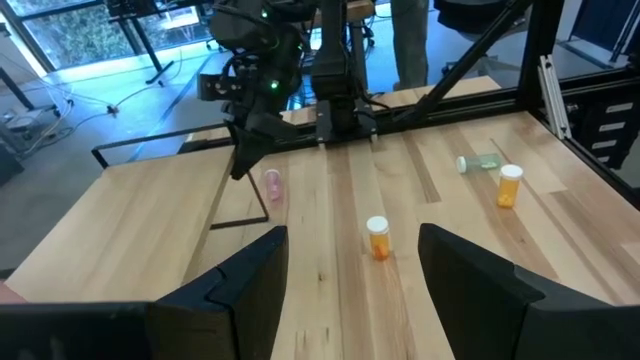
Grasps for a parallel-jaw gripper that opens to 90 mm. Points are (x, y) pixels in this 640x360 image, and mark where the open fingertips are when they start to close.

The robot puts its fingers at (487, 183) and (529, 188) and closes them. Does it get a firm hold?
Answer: Yes

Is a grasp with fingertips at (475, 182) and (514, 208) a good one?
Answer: No

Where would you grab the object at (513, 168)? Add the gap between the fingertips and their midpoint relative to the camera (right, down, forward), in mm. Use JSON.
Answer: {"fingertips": [[494, 180], [522, 194]], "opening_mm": 42, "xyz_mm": [260, 6, 453]}

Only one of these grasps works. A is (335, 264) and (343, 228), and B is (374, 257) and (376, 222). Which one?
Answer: B

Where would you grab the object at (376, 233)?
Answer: [[361, 240], [397, 237]]

